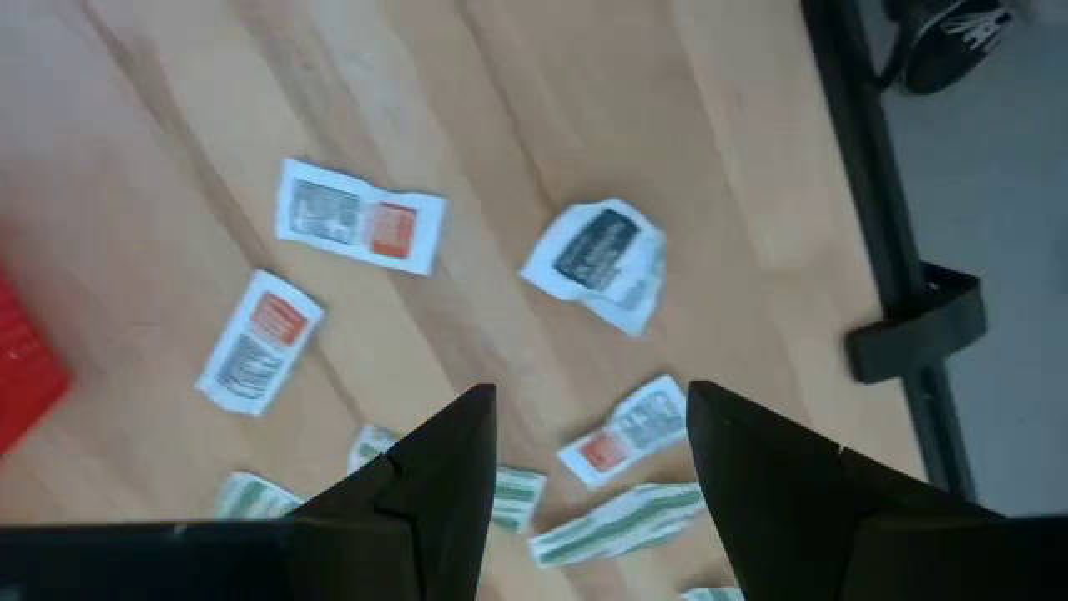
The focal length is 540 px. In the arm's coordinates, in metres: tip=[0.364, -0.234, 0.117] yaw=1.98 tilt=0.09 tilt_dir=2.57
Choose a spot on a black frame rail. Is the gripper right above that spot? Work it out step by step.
Black frame rail: pixel (868, 184)
Spot straight below the gripper: (543, 270)
Error right in the image ≈ 0.128 m
Error up in the image ≈ 0.034 m
Image right, in the arm's axes = (cos(yaw), sin(yaw)) = (cos(1.98), sin(1.98)) = (-0.398, 0.917)
Image up, in the arm's axes = (-sin(yaw), cos(yaw)) = (-0.917, -0.398)
Move = error right × image right + error up × image up = 0.128 × (-0.398, 0.917) + 0.034 × (-0.917, -0.398) = (-0.082, 0.104) m
New position = tip + move = (0.364, -0.234) + (-0.082, 0.104) = (0.282, -0.130) m
Length of the move = √((-0.082)² + 0.104²) = 0.132 m
Lined up (within 0.02 m)? 0.132 ≥ 0.02, so no
